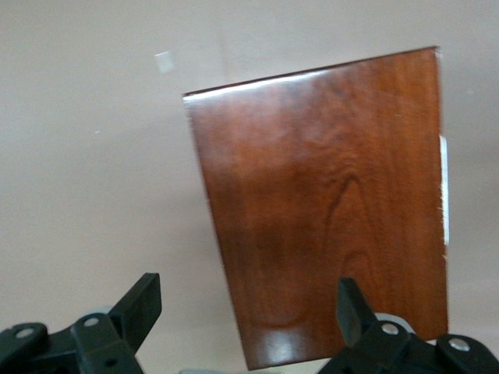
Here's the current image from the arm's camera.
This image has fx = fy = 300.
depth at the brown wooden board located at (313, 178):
32.1 cm
